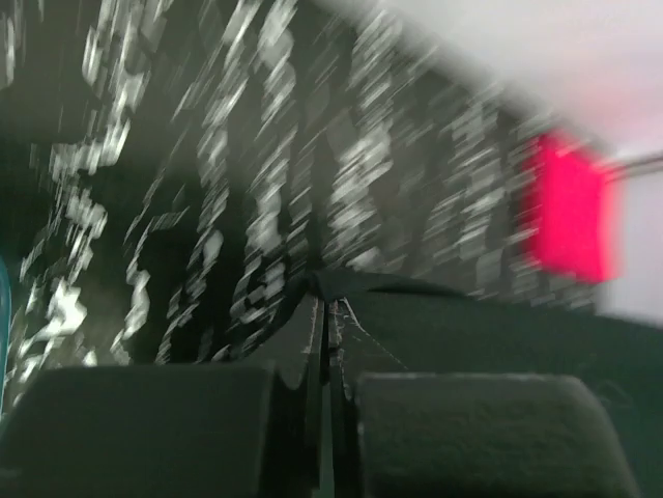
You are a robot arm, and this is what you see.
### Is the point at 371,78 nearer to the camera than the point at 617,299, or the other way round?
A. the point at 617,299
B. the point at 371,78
B

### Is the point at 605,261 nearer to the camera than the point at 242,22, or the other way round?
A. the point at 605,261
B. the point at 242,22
B

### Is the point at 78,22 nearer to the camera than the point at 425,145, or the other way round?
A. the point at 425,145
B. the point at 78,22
B

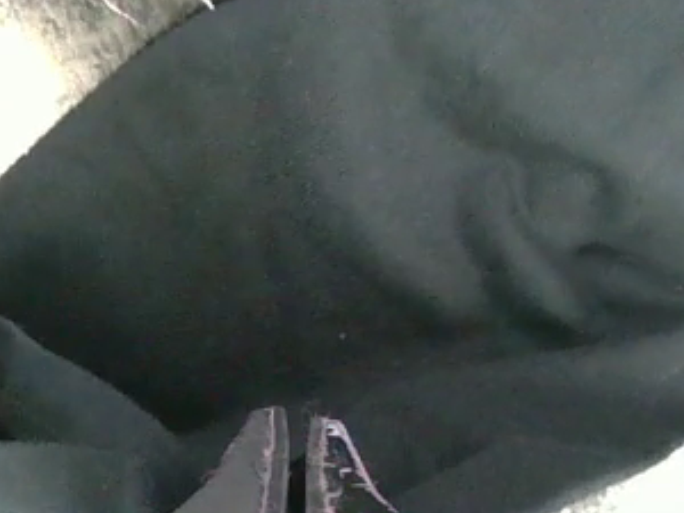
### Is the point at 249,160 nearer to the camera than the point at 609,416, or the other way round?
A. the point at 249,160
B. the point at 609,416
A

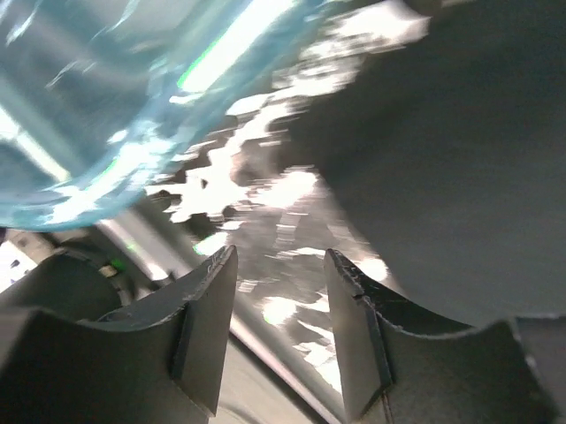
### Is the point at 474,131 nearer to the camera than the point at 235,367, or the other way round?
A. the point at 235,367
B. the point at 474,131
B

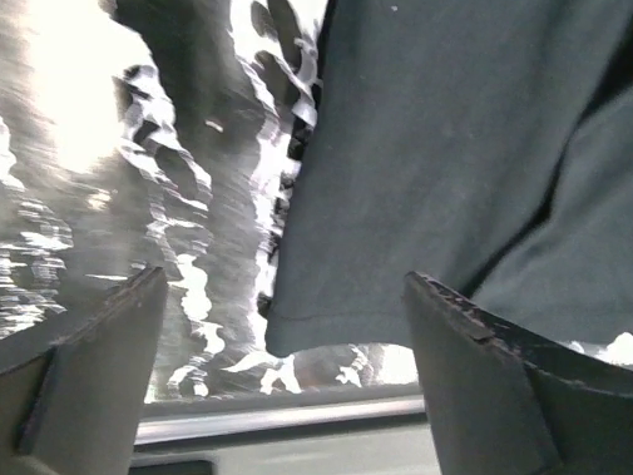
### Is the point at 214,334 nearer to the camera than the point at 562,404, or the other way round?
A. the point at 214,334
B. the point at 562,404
B

